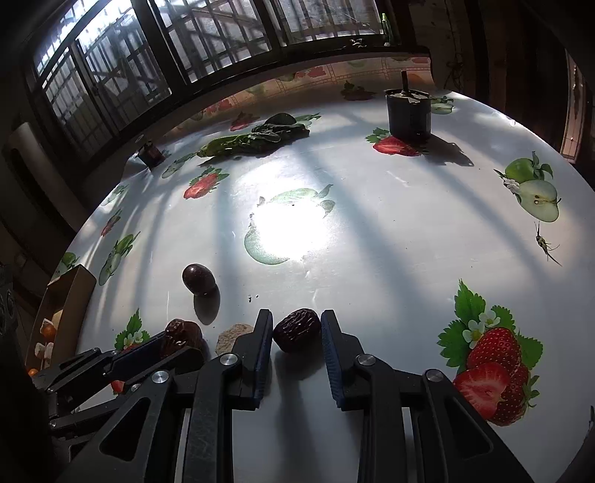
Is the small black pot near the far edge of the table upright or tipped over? The small black pot is standing upright.
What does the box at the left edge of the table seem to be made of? It seems to be made of brown cardboard.
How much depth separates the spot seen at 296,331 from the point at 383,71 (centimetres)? 24.0
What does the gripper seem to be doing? It seems to be picking up a dark, wrinkled dried fruit from the table.
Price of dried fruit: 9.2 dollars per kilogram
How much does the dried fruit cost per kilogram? The dried fruit costs 9.2 dollars per kilogram.
